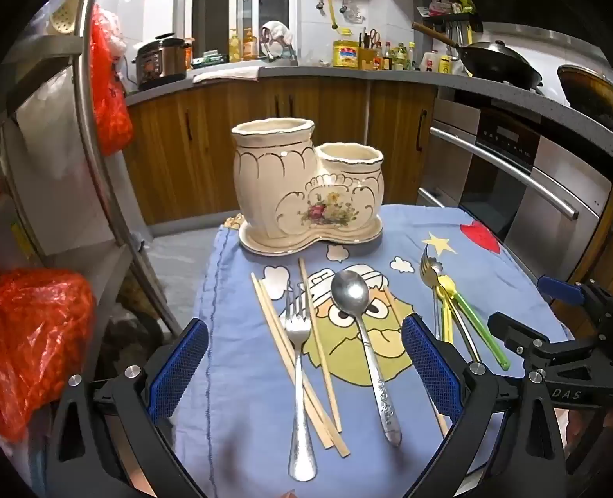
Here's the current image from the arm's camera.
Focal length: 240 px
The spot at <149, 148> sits 88.2 cm from the camera.
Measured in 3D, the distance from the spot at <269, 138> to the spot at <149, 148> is 104.8 cm.
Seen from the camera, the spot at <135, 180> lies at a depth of 95.1 cm.
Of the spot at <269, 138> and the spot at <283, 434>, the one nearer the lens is the spot at <283, 434>.
